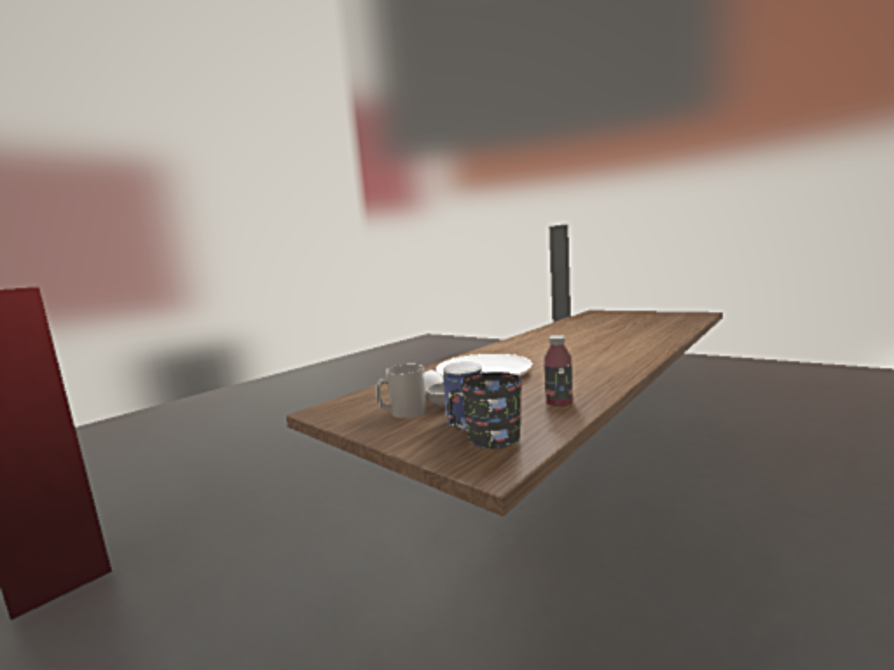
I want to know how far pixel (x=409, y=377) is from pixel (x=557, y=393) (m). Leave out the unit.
0.296
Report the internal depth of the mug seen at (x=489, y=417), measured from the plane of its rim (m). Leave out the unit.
0.101
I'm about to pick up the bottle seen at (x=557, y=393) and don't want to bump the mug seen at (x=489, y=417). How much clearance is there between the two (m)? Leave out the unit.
0.133
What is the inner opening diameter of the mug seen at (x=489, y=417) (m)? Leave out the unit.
0.097
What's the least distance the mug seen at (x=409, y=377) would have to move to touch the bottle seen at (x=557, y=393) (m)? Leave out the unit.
0.247
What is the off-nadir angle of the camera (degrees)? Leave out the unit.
80
